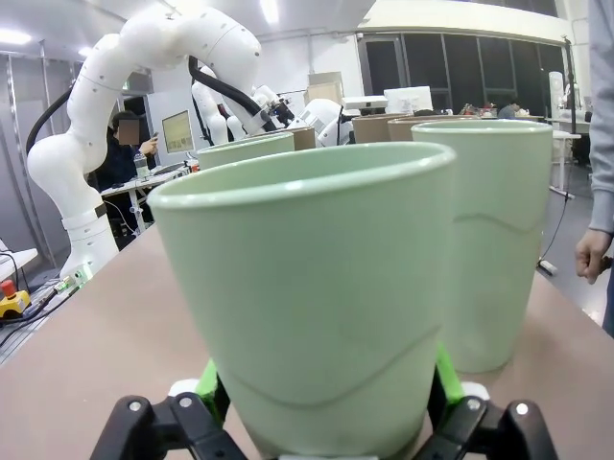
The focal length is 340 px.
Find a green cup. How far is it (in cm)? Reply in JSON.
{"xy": [317, 278], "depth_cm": 5.9}
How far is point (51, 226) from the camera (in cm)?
336.6
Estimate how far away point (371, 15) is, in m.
4.783
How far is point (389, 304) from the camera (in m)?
0.064
